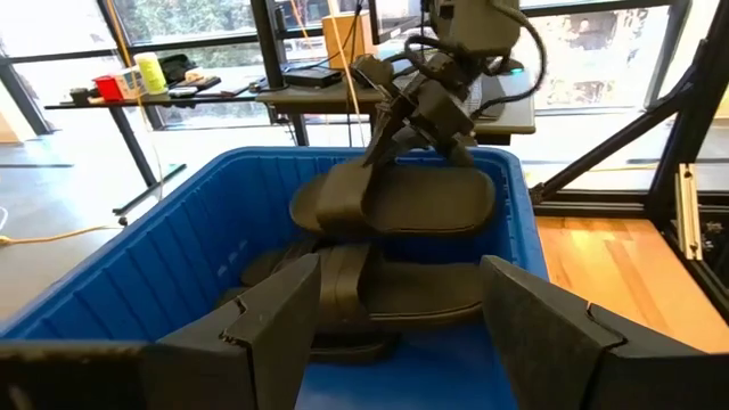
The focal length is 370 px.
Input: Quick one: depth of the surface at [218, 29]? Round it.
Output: 335 centimetres
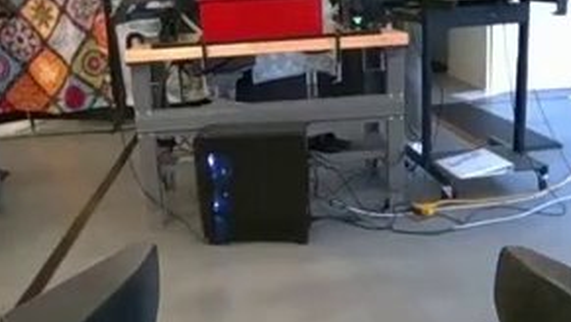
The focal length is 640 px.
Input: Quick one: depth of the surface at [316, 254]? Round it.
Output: 260 centimetres
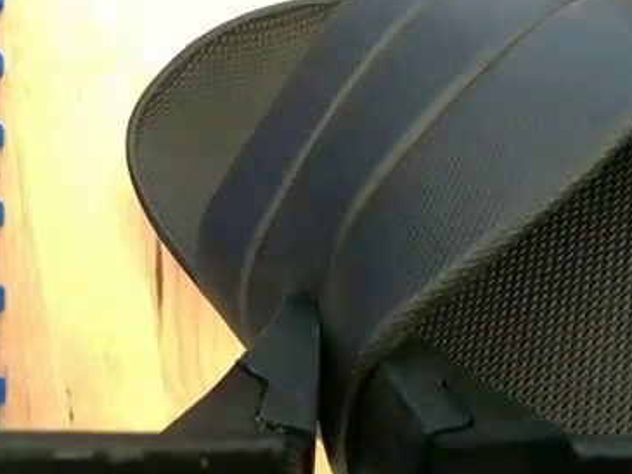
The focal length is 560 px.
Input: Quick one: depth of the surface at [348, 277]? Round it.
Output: 9 centimetres
